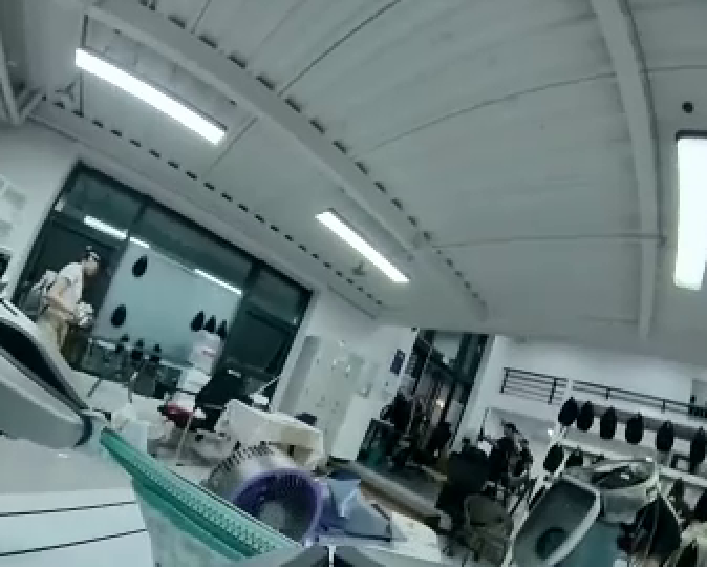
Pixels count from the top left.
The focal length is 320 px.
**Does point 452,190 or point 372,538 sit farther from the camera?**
point 452,190

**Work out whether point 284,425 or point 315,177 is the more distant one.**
point 315,177

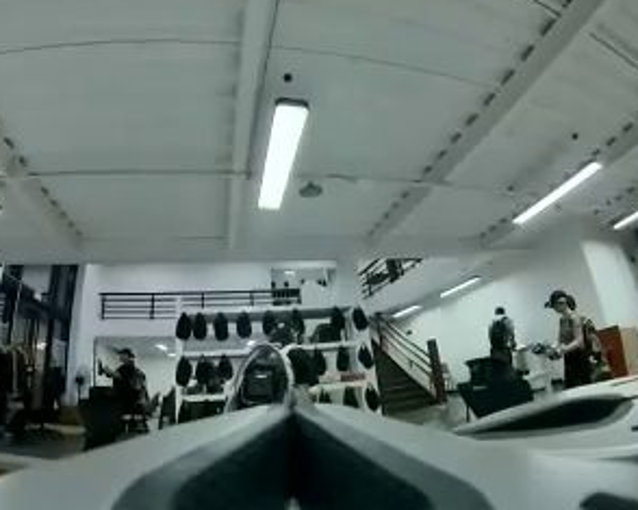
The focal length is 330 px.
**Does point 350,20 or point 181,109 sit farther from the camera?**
point 181,109

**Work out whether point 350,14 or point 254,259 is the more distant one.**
point 254,259

